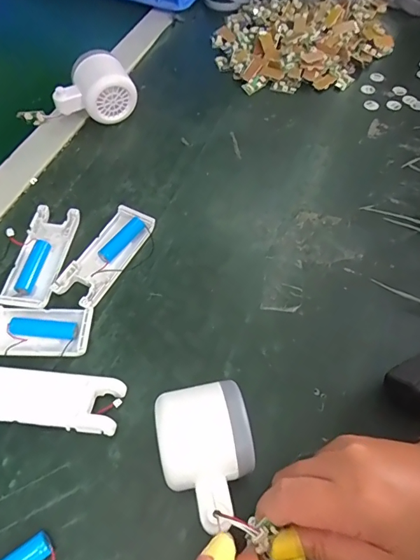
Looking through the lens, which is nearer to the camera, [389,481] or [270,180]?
[389,481]

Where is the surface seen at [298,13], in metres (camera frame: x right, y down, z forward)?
(0.123, -0.373, 0.575)

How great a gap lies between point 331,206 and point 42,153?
311 mm

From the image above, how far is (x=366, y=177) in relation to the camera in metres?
0.432

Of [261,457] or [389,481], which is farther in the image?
[261,457]

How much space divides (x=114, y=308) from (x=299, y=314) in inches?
6.12

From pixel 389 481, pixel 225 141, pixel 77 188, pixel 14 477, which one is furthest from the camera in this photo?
pixel 225 141

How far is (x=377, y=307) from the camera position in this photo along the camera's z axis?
0.354 m

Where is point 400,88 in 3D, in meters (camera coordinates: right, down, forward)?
(0.235, -0.236, 0.509)

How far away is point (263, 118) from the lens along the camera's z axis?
48.2 cm

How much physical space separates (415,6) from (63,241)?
1.984 ft

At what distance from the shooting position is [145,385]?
0.312 m

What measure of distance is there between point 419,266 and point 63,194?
346 millimetres

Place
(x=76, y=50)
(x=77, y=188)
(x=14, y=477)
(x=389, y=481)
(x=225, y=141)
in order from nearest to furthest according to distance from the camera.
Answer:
(x=389, y=481)
(x=14, y=477)
(x=77, y=188)
(x=225, y=141)
(x=76, y=50)

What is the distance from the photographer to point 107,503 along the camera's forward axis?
0.270m

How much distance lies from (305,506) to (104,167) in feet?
1.187

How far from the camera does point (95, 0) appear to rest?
62.5 cm

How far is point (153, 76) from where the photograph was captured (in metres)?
0.518

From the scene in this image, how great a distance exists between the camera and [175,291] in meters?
0.357

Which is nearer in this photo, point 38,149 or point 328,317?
point 328,317

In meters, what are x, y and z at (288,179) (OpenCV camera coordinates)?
(0.083, -0.105, 0.434)

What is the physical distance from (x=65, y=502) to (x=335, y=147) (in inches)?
16.38

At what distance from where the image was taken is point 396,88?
50.8 cm
